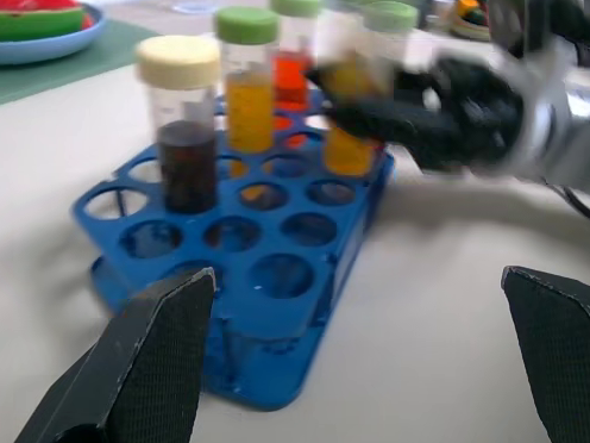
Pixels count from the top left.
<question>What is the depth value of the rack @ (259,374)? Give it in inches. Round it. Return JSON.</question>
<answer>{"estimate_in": 8}</answer>
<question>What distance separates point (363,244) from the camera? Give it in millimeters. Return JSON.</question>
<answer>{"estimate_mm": 292}</answer>
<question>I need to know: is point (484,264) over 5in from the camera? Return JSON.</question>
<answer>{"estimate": true}</answer>
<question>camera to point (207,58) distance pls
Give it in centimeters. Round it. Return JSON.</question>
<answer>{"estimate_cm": 20}</answer>
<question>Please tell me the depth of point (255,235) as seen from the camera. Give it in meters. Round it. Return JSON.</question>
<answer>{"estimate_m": 0.23}</answer>
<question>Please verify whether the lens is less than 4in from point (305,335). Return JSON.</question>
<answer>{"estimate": false}</answer>
